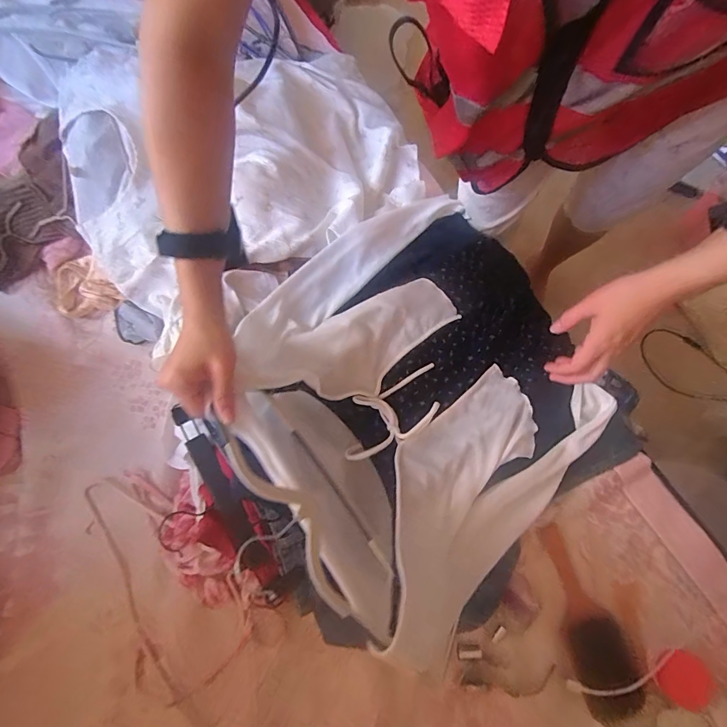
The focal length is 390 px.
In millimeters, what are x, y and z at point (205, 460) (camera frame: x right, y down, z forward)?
(-214, 132, 533)

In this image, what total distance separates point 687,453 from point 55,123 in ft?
5.224

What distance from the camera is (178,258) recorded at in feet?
1.231

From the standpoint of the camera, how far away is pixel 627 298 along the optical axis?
0.414 meters

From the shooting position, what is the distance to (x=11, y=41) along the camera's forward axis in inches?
30.16

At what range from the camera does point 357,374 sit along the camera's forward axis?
53.8 centimetres

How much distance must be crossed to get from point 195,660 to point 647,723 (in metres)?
0.593

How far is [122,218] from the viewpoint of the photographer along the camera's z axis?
2.093 ft

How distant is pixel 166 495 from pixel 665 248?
154.3 cm

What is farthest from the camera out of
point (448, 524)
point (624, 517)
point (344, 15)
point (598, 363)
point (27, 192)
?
point (344, 15)

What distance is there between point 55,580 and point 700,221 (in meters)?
1.746

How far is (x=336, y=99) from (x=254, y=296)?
0.413 m

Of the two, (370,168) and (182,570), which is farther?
(370,168)

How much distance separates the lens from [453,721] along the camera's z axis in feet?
1.713

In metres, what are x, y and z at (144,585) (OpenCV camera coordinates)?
(-0.304, 0.308, 0.546)

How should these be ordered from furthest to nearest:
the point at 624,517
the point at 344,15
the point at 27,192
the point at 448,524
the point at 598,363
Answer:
the point at 344,15, the point at 27,192, the point at 624,517, the point at 448,524, the point at 598,363

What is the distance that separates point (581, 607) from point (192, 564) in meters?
0.538

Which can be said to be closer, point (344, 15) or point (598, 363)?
point (598, 363)

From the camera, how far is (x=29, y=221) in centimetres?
65.5

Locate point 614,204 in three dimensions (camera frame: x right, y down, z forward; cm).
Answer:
(42.7, -27.1, 67.1)

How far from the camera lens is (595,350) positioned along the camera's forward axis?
1.425 ft

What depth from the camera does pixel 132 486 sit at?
0.578 metres

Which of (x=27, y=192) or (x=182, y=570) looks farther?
(x=27, y=192)
